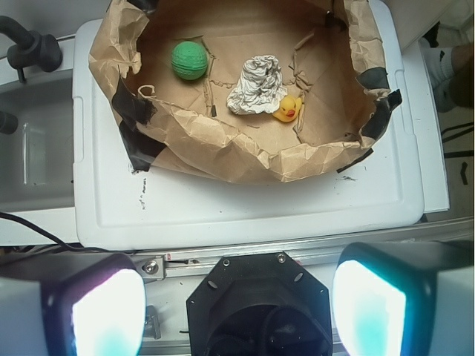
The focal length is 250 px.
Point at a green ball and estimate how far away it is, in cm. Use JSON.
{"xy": [189, 60], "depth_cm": 25.9}
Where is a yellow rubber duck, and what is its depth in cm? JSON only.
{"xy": [289, 109], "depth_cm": 26.9}
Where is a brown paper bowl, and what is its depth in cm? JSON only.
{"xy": [245, 152], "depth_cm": 16.7}
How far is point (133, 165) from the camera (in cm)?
28.9
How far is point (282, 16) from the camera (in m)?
0.293
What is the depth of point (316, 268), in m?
0.274
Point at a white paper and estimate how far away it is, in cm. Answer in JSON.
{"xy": [256, 84], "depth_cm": 27.0}
